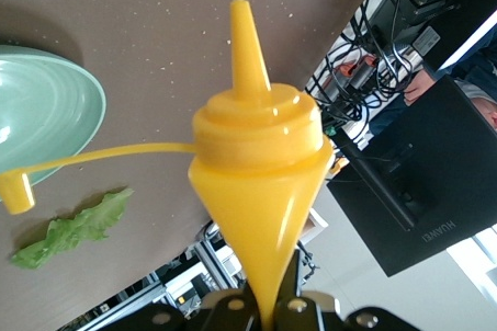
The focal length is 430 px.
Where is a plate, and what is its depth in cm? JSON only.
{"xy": [31, 106], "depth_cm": 34.2}
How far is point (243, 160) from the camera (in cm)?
11.1
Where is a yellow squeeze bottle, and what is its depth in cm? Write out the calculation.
Position in the image: (259, 166)
Opposite edges: (188, 170), (311, 203)
Apparent size = sqrt((311 - 188)**2 + (203 - 170)**2) = 127 px
True size ~ 3.5 cm
Depth = focal length * true size / apparent size = 430 * 3.5 / 127 = 11.9 cm
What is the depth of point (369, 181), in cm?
103.7
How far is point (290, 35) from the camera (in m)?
0.56
